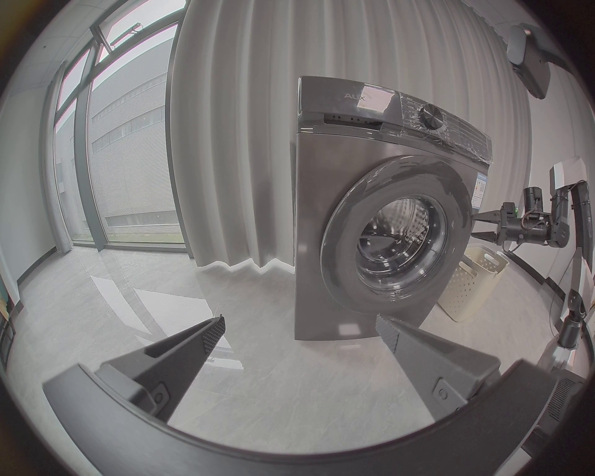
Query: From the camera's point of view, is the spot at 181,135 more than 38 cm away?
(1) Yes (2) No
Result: (1)
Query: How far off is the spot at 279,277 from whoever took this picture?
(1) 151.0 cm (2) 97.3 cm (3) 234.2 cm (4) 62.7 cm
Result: (2)
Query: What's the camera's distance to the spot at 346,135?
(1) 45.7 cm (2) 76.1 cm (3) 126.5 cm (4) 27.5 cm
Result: (4)
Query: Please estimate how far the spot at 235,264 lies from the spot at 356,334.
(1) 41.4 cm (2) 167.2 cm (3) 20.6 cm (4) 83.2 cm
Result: (4)
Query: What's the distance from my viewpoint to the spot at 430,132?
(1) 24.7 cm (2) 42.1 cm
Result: (1)
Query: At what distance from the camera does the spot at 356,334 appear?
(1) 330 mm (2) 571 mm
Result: (2)
